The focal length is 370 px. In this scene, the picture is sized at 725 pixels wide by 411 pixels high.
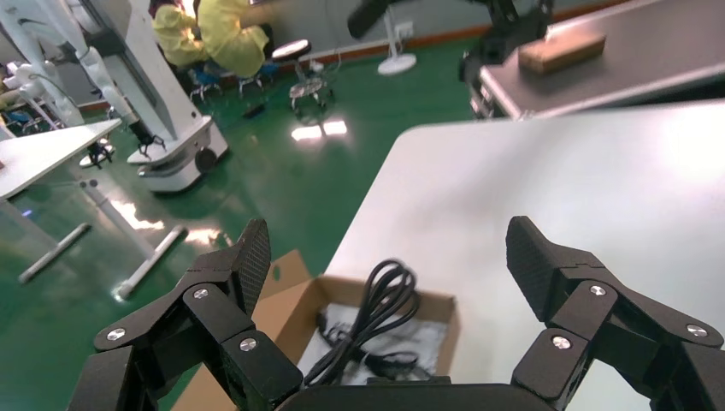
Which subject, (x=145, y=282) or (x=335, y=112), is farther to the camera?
(x=335, y=112)

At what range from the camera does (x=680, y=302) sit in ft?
1.207

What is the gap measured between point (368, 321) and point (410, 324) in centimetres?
6.0

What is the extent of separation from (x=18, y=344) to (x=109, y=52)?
1.527 metres

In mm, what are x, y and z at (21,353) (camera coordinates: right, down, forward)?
(-1502, 629, 1624)

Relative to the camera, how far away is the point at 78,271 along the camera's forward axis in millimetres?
1994

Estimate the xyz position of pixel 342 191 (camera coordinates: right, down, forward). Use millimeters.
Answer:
(-115, -102, 2039)

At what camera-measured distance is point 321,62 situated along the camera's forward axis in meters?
3.653

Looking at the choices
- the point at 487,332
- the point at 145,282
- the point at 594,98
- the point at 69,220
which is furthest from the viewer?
the point at 69,220

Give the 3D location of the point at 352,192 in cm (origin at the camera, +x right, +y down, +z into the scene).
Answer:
(-5.8, -9.6, 201.2)

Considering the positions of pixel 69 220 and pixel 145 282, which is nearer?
pixel 145 282

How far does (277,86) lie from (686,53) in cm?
298.4

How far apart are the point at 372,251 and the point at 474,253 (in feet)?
0.464

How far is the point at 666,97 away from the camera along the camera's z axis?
3.619 ft

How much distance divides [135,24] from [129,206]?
1084 millimetres

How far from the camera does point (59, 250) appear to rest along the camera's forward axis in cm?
219.6

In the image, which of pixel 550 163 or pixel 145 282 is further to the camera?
pixel 145 282

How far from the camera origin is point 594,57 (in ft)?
4.327

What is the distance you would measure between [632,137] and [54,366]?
82.54 inches

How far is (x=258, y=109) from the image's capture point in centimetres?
313.6

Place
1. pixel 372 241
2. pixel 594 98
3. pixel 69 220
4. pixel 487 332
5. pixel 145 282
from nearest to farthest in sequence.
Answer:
pixel 487 332 < pixel 372 241 < pixel 594 98 < pixel 145 282 < pixel 69 220

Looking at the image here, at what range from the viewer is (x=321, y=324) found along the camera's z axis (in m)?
0.463

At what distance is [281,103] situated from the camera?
3.118 meters
